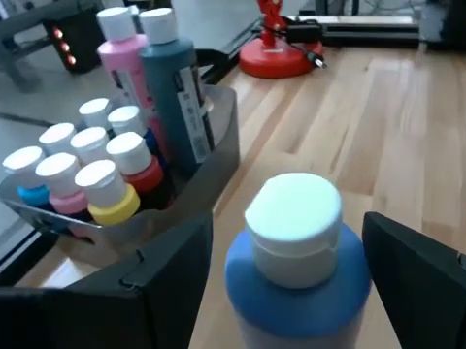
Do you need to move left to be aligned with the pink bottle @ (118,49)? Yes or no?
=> yes
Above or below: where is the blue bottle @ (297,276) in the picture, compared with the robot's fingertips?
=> below
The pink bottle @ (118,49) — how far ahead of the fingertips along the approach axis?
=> 20.6 cm
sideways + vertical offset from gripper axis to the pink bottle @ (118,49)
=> left 14.0 cm, up 6.7 cm
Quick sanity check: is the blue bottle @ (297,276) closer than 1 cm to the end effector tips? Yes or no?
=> no
